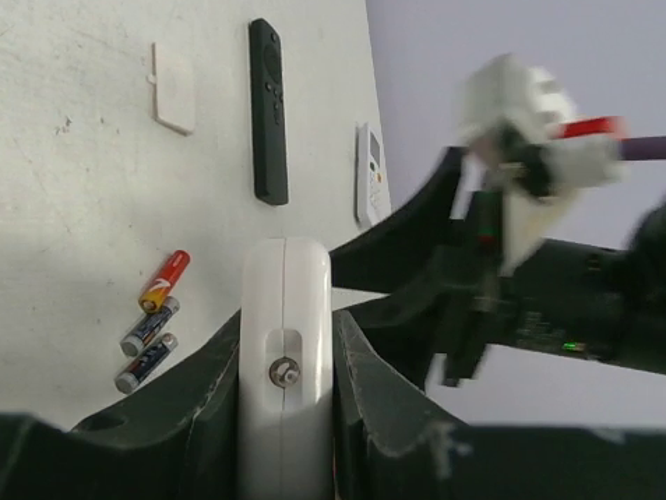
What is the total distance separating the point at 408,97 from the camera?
2.766 feet

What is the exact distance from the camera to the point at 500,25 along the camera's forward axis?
2.633 ft

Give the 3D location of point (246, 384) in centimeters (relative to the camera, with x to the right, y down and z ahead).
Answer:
(-1.5, 2.3, 9.3)

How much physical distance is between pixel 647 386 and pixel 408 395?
0.798m

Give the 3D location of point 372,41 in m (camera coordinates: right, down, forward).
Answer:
(0.060, -0.325, 0.859)

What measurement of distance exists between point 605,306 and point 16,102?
10.57 inches

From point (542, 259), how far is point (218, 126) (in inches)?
9.22

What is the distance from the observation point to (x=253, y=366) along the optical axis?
9.4 centimetres

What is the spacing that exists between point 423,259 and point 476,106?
0.111 m

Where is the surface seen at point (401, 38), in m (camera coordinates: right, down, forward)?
(0.104, -0.324, 0.845)

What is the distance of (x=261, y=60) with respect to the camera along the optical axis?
43.5cm

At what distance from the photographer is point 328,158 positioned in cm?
59.5

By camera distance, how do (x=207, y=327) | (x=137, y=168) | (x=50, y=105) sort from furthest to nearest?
(x=207, y=327) → (x=137, y=168) → (x=50, y=105)

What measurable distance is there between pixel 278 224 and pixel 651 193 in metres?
0.560

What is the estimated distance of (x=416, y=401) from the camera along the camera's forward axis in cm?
8.4

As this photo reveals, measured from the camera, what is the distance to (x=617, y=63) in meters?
0.757

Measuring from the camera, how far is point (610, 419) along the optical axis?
764mm

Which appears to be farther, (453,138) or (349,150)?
(453,138)

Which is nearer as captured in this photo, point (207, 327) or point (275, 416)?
point (275, 416)

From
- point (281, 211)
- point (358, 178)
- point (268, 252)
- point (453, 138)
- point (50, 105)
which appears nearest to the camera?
point (268, 252)

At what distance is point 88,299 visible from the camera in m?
0.249

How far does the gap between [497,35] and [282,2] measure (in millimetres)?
410

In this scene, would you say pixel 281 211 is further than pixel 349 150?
No
